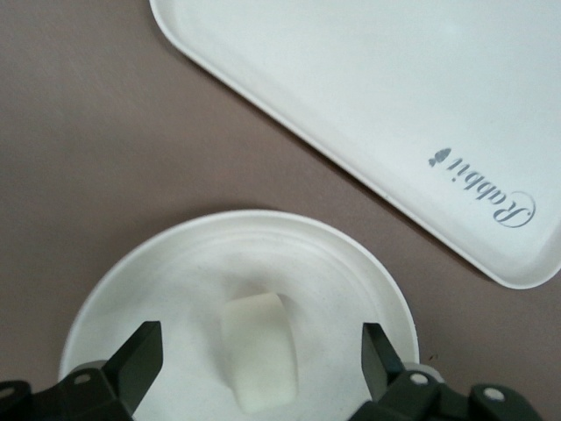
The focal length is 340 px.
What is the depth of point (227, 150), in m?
0.197
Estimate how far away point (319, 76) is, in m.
0.196
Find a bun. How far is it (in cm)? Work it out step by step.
Pixel: (259, 363)
Endpoints: (226, 359), (293, 346)
Apparent size = sqrt((293 - 226)^2 + (359 - 346)^2) = 68 px
Real size: about 3.5 cm
Depth = focal length * real size / apparent size = 340 * 3.5 / 68 = 17.5 cm
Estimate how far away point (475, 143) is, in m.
0.219
